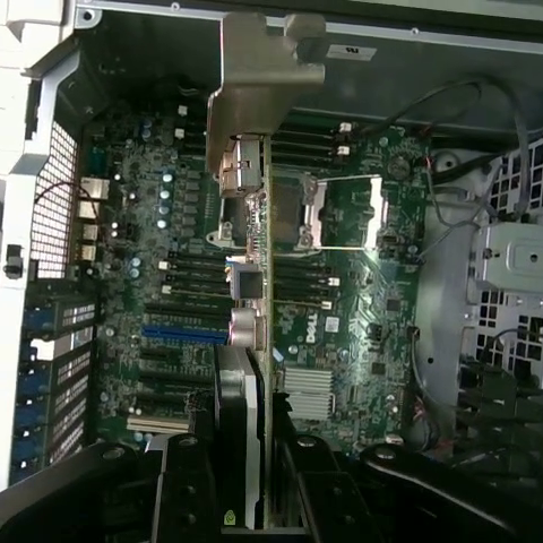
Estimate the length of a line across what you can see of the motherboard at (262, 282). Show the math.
Physical size ≈ 29.3 cm
Opposite edges: (91, 271), (417, 292)
Apparent size = √((417 - 91)² + (292 - 271)²) = 327 px
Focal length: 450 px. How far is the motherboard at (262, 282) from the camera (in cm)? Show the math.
Distance = focal length × physical size / apparent size = 450 × 29.3 / 327 = 40.3 cm
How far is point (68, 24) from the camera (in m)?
0.25
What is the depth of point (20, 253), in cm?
25.2
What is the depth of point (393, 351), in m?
0.40
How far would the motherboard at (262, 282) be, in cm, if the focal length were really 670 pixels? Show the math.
Distance = focal length × physical size / apparent size = 670 × 29.3 / 327 = 60.0 cm
